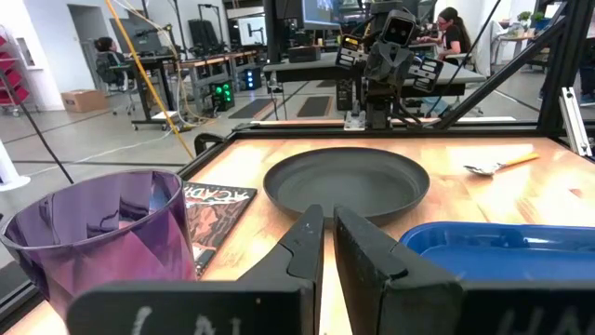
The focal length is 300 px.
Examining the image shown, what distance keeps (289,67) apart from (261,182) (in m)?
0.708

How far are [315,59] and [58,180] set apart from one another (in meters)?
3.059

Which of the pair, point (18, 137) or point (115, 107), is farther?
point (115, 107)

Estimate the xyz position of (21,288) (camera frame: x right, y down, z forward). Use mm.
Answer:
(-296, 126, 318)

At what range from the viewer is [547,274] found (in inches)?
11.93

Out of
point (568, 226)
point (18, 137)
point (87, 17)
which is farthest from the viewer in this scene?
point (87, 17)

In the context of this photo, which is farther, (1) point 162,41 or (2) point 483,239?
(1) point 162,41

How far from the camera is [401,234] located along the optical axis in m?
0.383

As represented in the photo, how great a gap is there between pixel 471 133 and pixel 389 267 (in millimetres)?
735

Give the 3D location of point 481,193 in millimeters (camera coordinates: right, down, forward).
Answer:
(279, 35, 460)

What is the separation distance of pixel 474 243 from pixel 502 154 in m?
0.326

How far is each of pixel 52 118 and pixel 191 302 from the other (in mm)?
6989

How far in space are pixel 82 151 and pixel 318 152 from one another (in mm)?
4138

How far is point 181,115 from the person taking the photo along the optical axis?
14.929ft

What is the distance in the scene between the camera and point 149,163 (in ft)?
10.395

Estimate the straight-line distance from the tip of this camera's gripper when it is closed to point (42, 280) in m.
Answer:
0.153

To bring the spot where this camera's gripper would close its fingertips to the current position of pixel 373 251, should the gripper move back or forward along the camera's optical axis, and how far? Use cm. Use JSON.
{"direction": "back", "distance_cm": 4.0}

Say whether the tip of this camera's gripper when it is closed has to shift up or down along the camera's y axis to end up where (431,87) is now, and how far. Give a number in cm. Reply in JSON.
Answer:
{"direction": "up", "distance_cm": 16.7}

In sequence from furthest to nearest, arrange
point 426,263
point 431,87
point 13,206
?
point 13,206 > point 431,87 > point 426,263

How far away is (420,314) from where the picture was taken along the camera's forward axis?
1.78 inches

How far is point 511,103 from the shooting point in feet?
11.606

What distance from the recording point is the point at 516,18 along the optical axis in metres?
4.638

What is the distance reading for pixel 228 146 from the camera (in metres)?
0.755

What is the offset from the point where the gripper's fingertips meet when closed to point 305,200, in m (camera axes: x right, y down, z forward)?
(-0.002, 0.029, 0.369)

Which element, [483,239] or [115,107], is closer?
[483,239]

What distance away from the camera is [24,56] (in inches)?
204.94

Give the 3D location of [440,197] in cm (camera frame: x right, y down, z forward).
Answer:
(21.4, 4.2, 45.8)
